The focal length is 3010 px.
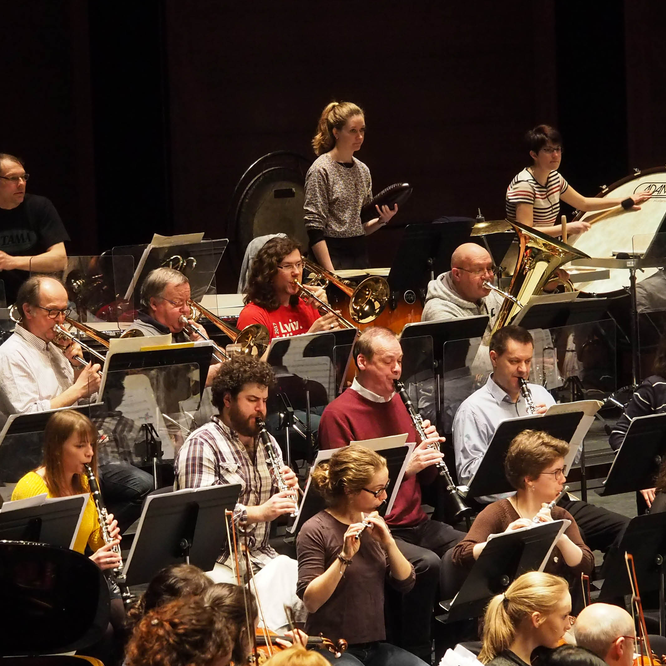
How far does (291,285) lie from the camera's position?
13.5 meters

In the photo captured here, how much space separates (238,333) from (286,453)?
1.39 m

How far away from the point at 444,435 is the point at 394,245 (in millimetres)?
9611

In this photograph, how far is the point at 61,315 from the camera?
12295mm

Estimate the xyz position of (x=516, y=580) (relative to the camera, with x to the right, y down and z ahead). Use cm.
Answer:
(53, 71, 864)

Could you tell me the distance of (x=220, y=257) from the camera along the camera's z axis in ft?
50.7

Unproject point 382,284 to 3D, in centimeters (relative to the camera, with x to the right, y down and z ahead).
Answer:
(24, -23, 1471)

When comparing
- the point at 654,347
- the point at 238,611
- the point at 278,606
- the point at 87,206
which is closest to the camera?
the point at 238,611

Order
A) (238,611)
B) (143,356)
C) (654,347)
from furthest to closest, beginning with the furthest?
(654,347) → (143,356) → (238,611)

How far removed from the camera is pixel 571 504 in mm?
11901

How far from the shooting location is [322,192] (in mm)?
15780

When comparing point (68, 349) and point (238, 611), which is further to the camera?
point (68, 349)

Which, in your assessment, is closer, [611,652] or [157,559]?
[611,652]

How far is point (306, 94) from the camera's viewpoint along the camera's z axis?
2169 centimetres

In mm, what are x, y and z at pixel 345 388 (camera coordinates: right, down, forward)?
(54, 236, 12874)

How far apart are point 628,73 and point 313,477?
471 inches

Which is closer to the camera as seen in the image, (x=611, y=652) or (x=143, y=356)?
(x=611, y=652)

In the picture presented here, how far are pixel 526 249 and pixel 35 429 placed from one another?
461 cm

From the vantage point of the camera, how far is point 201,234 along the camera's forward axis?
50.4 feet

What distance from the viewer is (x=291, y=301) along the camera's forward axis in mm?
13761

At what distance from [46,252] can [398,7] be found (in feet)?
25.0

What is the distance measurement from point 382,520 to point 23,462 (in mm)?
1650

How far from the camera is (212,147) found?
20890 millimetres
